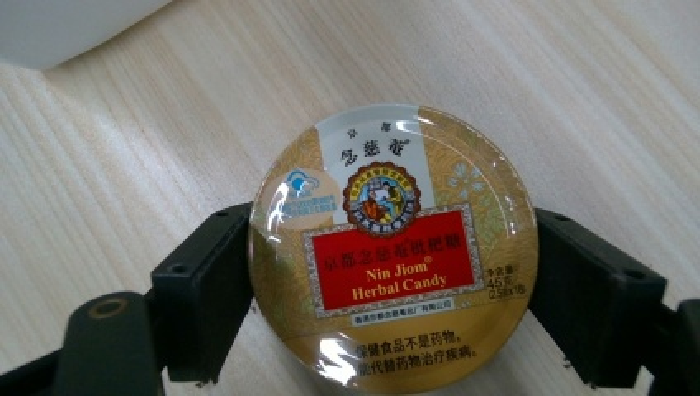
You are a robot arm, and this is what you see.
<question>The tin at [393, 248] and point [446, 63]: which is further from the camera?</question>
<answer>point [446, 63]</answer>
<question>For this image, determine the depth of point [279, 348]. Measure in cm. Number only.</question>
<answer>11.0</answer>
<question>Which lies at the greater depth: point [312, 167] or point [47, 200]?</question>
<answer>point [47, 200]</answer>
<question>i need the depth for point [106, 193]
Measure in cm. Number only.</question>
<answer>11.3</answer>
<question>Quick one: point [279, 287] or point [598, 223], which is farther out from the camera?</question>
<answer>point [598, 223]</answer>
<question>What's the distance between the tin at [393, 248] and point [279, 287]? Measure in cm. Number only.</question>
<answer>2.9</answer>
